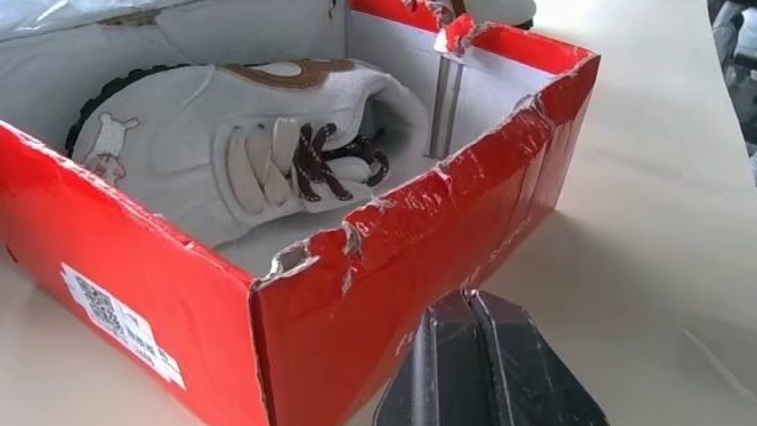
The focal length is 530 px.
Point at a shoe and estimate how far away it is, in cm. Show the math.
Position in the image: (226, 149)
Endpoints: (244, 67), (251, 228)
Apparent size = sqrt((251 - 244)^2 + (228 - 67)^2) = 161 px
Real size ≈ 6.6 cm
Depth = focal length * real size / apparent size = 530 * 6.6 / 161 = 21.7 cm
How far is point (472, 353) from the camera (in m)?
0.071
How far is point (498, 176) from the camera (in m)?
0.175
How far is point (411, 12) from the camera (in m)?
0.261
